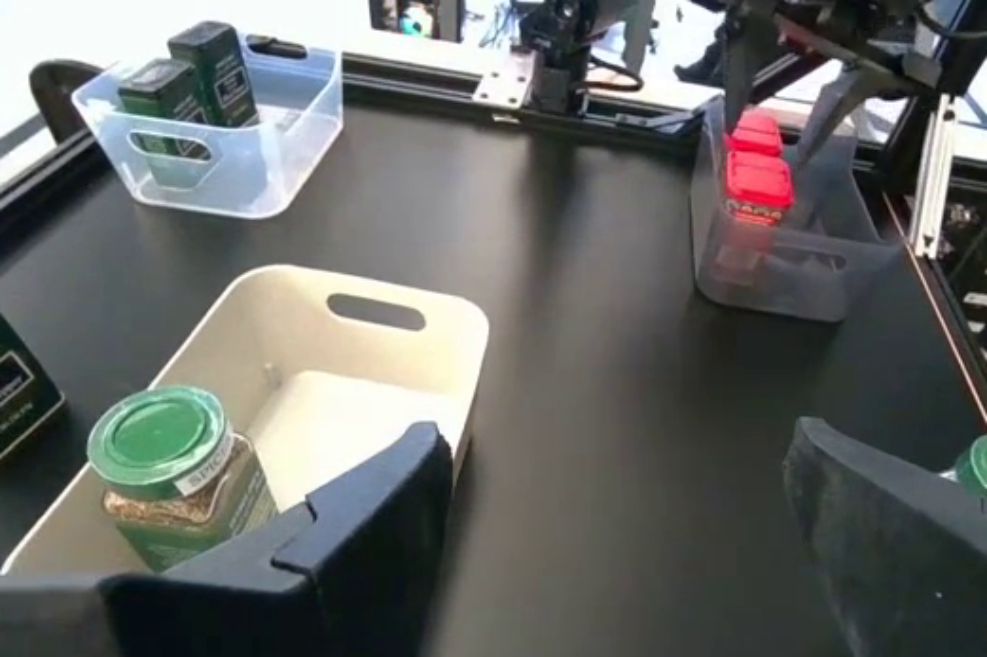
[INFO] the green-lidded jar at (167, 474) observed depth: 21 cm
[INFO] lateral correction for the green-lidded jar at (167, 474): Left
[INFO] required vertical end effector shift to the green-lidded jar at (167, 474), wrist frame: 6 cm down
